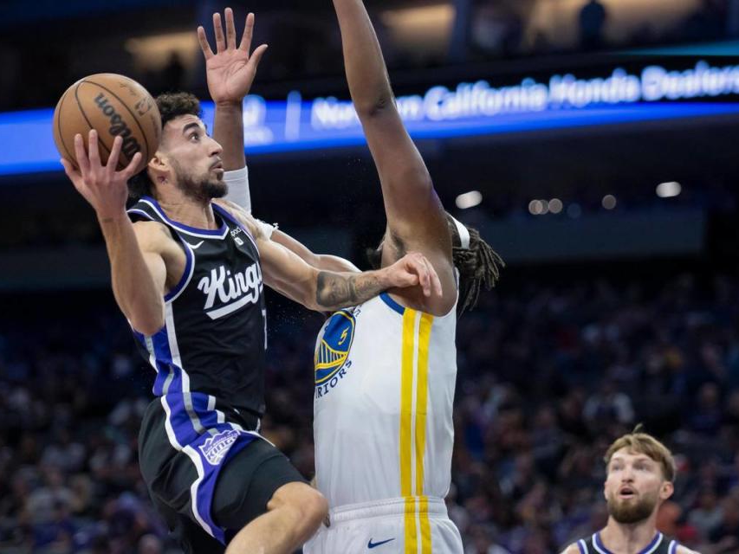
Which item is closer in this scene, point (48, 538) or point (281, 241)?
point (281, 241)

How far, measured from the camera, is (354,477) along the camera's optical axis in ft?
13.0

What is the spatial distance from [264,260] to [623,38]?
33.2ft

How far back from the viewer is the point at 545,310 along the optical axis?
15.5 metres

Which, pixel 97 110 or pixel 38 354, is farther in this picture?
pixel 38 354

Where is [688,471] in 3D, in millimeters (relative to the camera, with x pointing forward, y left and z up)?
(10603, -2932, -1789)

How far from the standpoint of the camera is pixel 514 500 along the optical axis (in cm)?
1067

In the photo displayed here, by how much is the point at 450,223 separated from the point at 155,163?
1106 millimetres

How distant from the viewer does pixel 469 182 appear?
18.3 metres

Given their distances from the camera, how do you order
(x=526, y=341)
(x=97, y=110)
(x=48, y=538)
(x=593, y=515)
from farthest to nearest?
(x=526, y=341)
(x=48, y=538)
(x=593, y=515)
(x=97, y=110)

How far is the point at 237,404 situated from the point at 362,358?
475 millimetres

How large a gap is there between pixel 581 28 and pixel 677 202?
430 cm

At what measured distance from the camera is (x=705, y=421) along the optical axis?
11564 millimetres

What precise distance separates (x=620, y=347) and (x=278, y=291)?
9750mm

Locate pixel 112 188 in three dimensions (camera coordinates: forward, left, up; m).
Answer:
(3.32, 0.74, 0.26)

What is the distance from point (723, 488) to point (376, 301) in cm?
700

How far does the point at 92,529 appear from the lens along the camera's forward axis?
12046mm

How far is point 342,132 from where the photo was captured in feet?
46.2

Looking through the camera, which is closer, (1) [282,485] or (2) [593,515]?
(1) [282,485]

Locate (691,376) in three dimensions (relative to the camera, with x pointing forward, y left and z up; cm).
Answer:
(1217, -340, -105)

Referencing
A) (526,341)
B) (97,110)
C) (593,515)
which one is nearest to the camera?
(97,110)

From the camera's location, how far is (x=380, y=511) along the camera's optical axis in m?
3.94

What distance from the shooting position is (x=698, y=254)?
55.4ft
